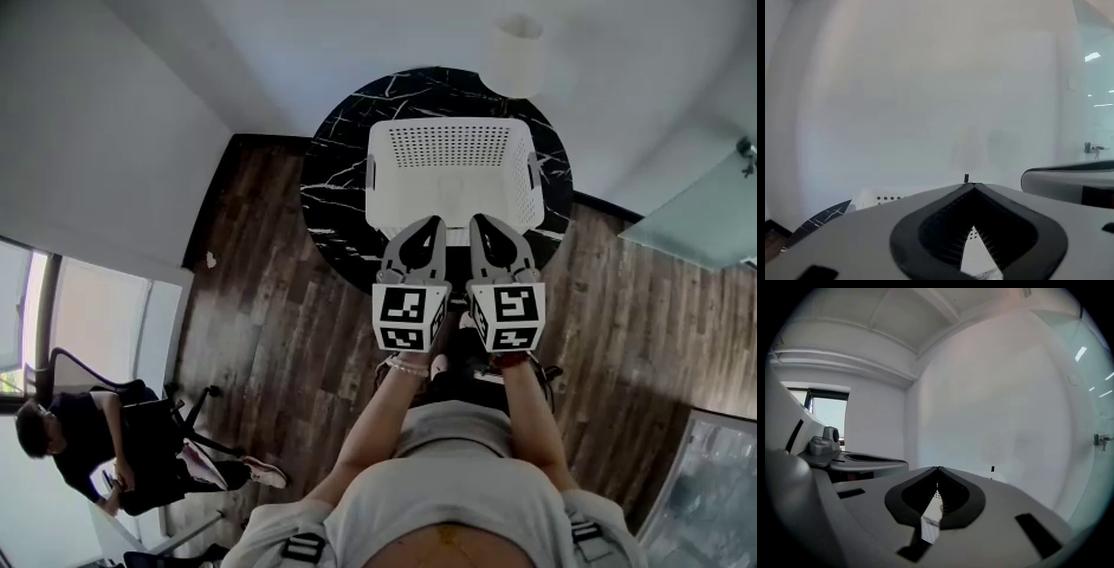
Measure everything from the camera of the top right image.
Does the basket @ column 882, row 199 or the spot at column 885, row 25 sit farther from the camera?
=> spot at column 885, row 25
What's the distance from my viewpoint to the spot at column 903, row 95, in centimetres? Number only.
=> 74.0
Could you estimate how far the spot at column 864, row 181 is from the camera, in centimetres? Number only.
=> 80.2
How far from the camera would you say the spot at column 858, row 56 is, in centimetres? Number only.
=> 71.8
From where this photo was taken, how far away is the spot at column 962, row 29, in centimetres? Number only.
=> 67.9
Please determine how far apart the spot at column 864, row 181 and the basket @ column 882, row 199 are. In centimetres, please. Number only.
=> 53.9
